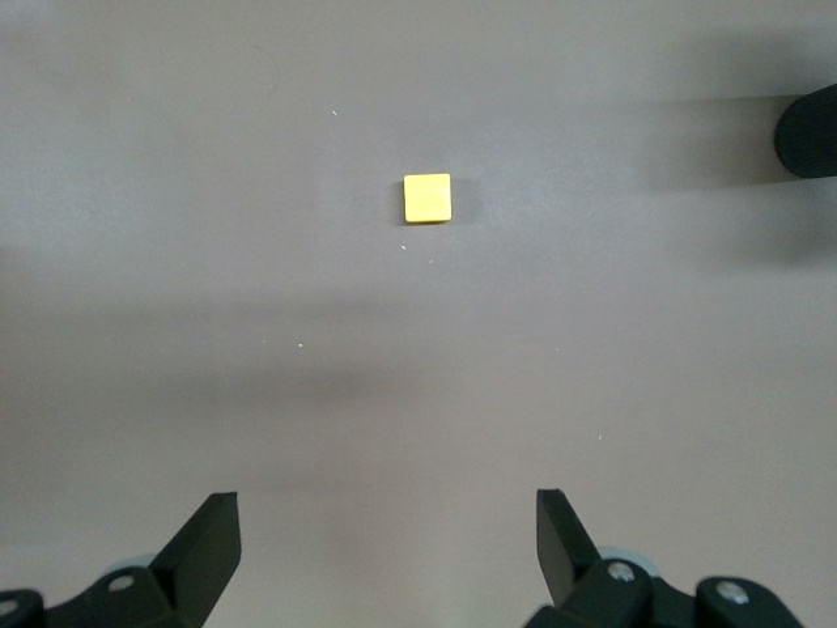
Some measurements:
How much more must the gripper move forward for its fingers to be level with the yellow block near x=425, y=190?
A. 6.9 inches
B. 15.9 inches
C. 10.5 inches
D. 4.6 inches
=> B
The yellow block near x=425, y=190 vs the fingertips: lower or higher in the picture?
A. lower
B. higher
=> B
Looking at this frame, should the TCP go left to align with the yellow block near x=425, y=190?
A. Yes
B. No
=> B
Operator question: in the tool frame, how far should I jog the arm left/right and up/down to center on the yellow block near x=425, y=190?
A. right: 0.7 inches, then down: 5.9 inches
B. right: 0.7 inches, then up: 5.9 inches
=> B
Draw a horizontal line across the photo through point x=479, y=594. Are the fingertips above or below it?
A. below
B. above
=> B
